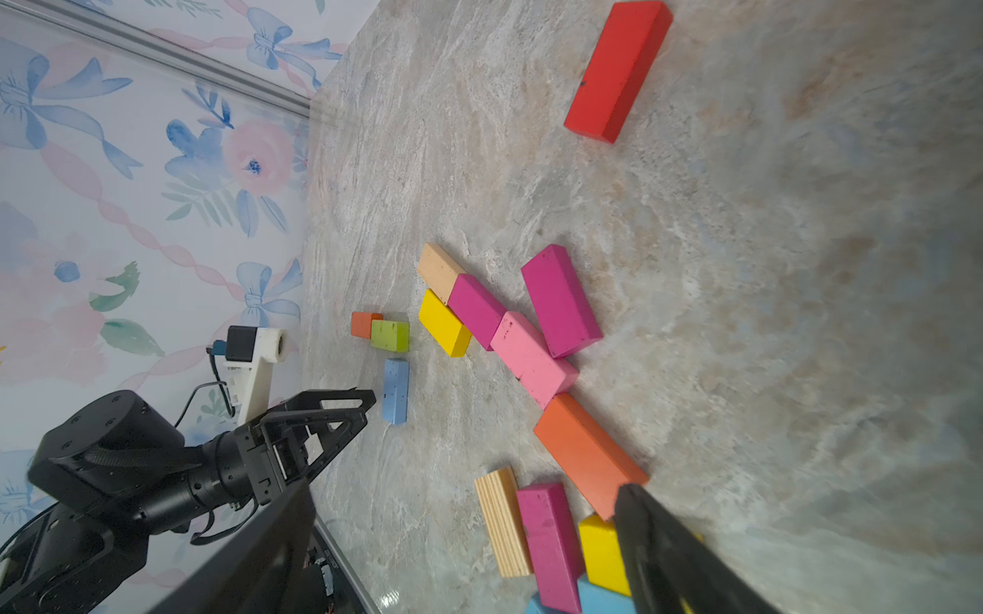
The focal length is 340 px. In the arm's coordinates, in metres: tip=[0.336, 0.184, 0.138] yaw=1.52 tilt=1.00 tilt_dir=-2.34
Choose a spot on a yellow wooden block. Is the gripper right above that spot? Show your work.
Yellow wooden block: pixel (438, 318)
Where the gripper would land: (660, 434)
Offset right in the image ≈ -0.177 m
Offset up in the image ≈ 0.066 m
Image right, in the arm's axes = (cos(yaw), sin(yaw)) = (cos(1.52), sin(1.52)) = (0.051, 0.999)
Image up, in the arm's axes = (-sin(yaw), cos(yaw)) = (-0.999, 0.051)
Move = offset right × image right + offset up × image up = -0.177 × (0.051, 0.999) + 0.066 × (-0.999, 0.051) = (-0.075, -0.173) m
Goal = tip + move = (0.336, 0.184) + (-0.075, -0.173) = (0.261, 0.011) m
Distance to move = √((-0.075)² + (-0.173)²) = 0.189 m
Lined up (within 0.02 m)? 0.189 ≥ 0.02, so no
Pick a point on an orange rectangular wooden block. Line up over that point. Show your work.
Orange rectangular wooden block: pixel (592, 459)
Where the gripper would land: (660, 434)
Offset right in the image ≈ -0.030 m
Offset up in the image ≈ -0.016 m
Image right, in the arm's axes = (cos(yaw), sin(yaw)) = (cos(1.52), sin(1.52)) = (0.051, 0.999)
Image up, in the arm's axes = (-sin(yaw), cos(yaw)) = (-0.999, 0.051)
Move = offset right × image right + offset up × image up = -0.030 × (0.051, 0.999) + (-0.016) × (-0.999, 0.051) = (0.014, -0.031) m
Goal = tip + move = (0.336, 0.184) + (0.014, -0.031) = (0.350, 0.153) m
Distance to move = √(0.014² + (-0.031)²) = 0.034 m
Lined up already (within 0.02 m)? 0.034 ≥ 0.02, so no
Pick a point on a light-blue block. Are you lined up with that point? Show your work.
Light-blue block: pixel (397, 367)
Where the gripper would land: (660, 434)
Offset right in the image ≈ -0.249 m
Offset up in the image ≈ 0.023 m
Image right, in the arm's axes = (cos(yaw), sin(yaw)) = (cos(1.52), sin(1.52)) = (0.051, 0.999)
Image up, in the arm's axes = (-sin(yaw), cos(yaw)) = (-0.999, 0.051)
Move = offset right × image right + offset up × image up = -0.249 × (0.051, 0.999) + 0.023 × (-0.999, 0.051) = (-0.036, -0.248) m
Goal = tip + move = (0.336, 0.184) + (-0.036, -0.248) = (0.300, -0.064) m
Distance to move = √((-0.036)² + (-0.248)²) = 0.251 m
Lined up (within 0.02 m)? 0.251 ≥ 0.02, so no
